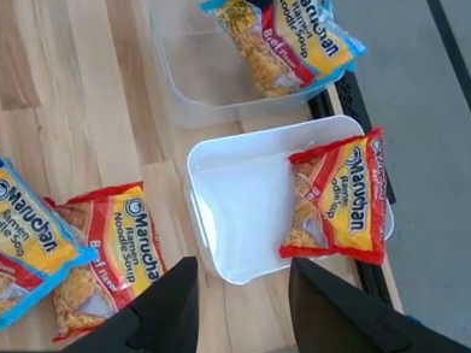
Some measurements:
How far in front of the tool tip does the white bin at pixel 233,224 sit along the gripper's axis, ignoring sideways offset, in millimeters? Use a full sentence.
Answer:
Along the gripper's pointing direction, the white bin at pixel 233,224 lies ahead of the fingertips by 308 millimeters.
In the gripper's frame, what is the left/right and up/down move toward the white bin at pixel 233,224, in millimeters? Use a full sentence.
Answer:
The alignment correction needed for the white bin at pixel 233,224 in the gripper's frame is 17 millimeters to the right and 116 millimeters down.
